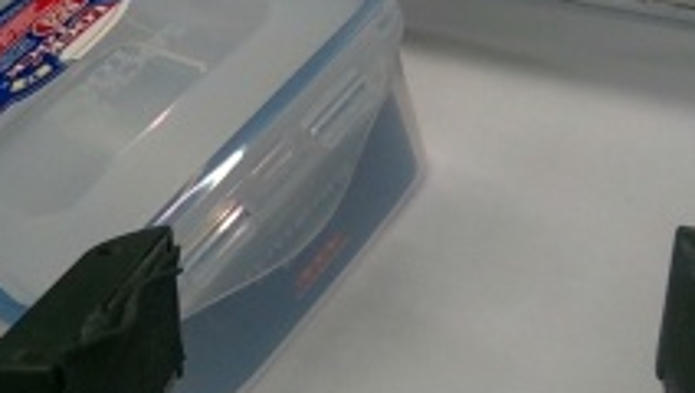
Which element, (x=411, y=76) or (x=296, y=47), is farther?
(x=411, y=76)

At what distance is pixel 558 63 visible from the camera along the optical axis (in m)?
0.236

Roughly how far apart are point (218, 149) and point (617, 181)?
11.3 cm

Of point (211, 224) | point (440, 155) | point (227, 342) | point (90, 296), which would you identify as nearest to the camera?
point (90, 296)

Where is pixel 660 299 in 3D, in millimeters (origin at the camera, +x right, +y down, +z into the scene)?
(78, 26, 175)

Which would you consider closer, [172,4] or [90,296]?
[90,296]

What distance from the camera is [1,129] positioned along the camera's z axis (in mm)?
192

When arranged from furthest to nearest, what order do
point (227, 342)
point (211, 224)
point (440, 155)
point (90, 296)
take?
point (440, 155), point (227, 342), point (211, 224), point (90, 296)

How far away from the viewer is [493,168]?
0.712 feet

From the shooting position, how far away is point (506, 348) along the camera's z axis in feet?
0.588

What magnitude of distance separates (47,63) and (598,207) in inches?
6.28

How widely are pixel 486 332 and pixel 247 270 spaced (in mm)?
65

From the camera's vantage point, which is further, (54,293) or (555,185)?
(555,185)

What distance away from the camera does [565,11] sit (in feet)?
0.822

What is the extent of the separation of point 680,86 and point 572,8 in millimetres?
53

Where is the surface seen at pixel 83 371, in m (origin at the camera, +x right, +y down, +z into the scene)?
(-0.026, 0.017, 0.070)

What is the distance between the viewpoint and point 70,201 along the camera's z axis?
0.167 m

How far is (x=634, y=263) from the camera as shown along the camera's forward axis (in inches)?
7.20

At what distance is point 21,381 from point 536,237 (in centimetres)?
15.5

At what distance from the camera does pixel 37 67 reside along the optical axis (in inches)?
8.04

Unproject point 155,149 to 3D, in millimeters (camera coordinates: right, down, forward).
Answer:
(-45, -11, 169)

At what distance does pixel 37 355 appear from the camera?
68mm
